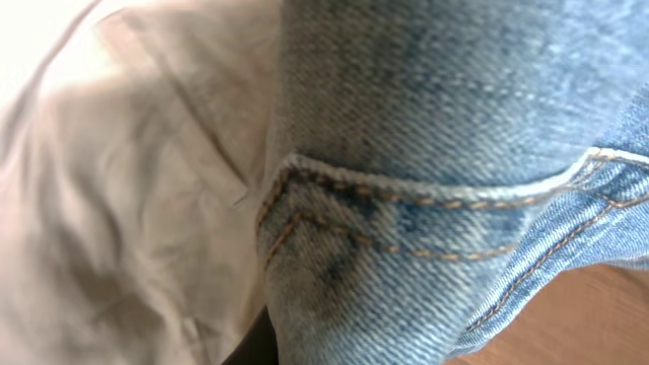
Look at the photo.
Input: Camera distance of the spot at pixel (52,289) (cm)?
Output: 19.2 cm
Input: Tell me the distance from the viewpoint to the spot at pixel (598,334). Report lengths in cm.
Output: 34.5 cm
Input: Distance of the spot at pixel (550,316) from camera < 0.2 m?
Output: No
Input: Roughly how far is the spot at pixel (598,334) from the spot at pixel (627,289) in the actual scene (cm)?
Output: 6.9 cm
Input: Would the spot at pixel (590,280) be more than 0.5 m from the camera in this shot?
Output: No
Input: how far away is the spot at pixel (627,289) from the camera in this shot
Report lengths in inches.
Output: 14.5 in
